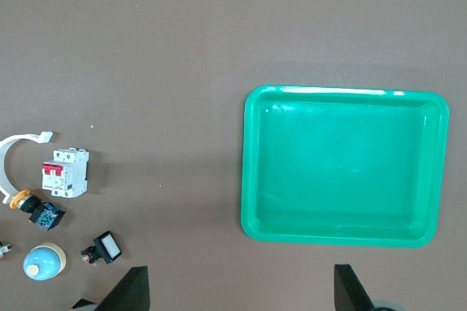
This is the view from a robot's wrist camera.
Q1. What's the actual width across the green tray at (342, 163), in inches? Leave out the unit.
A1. 13.1

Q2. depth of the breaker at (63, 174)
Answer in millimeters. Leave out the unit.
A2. 496

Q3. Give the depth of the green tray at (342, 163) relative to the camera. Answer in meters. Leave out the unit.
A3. 0.545

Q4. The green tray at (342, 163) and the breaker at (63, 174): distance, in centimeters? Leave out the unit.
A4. 45.8

